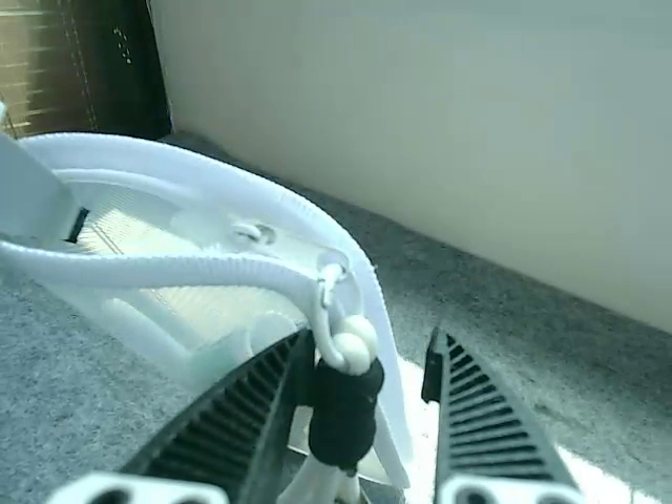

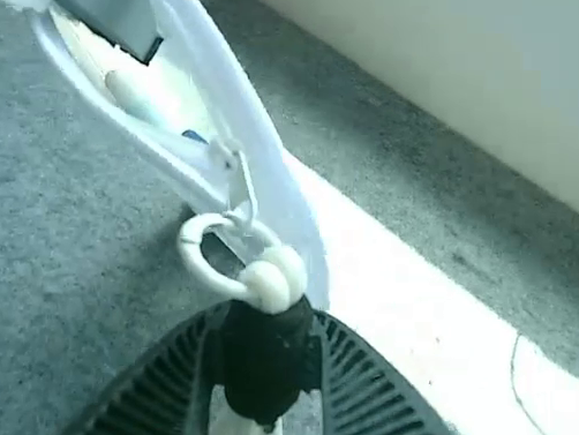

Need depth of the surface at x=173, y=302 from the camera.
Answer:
I'd estimate 297mm.
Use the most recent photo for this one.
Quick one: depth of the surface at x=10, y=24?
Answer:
That's 431mm.
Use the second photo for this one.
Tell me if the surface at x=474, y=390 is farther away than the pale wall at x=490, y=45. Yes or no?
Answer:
No
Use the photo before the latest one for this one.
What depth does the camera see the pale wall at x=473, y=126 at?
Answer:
Approximately 388mm.
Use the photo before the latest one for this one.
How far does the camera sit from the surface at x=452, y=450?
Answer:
Approximately 85mm.
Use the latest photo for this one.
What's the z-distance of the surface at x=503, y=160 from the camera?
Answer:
About 452mm from the camera.
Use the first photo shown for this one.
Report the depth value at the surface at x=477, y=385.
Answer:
That's 103mm.
